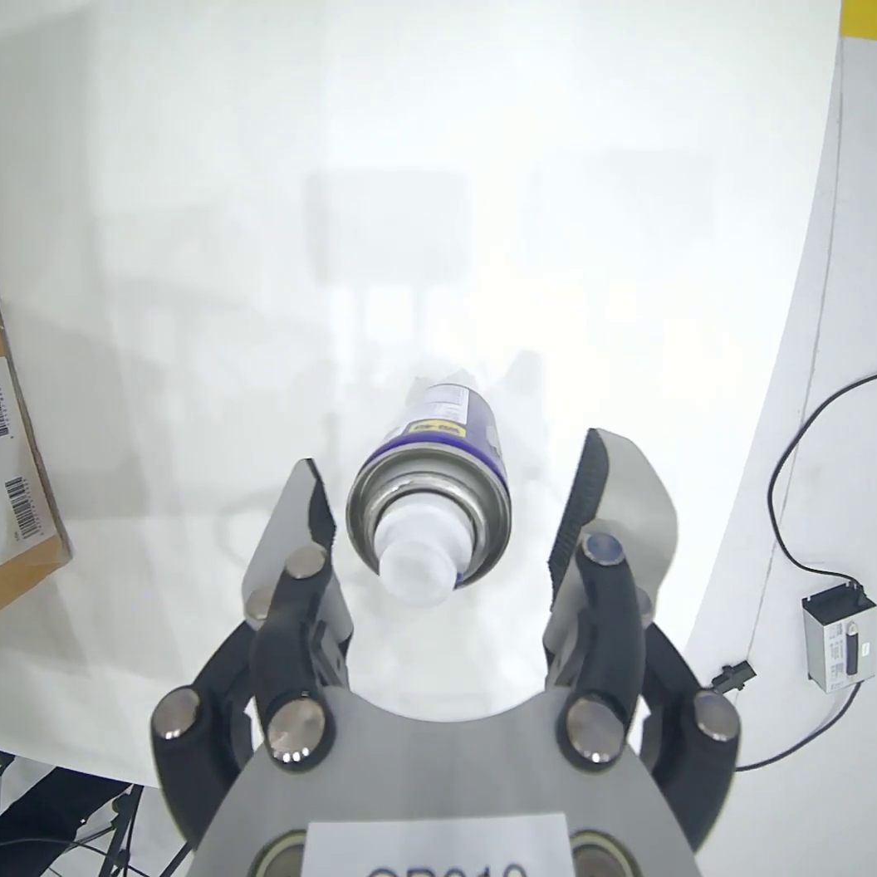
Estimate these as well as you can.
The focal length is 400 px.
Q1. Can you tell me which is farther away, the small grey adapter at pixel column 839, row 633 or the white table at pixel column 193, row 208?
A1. The small grey adapter.

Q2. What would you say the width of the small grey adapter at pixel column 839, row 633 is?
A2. ~0.141 meters.

